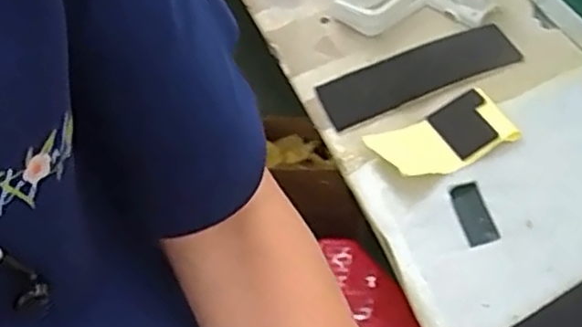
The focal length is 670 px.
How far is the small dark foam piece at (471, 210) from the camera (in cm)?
83.7
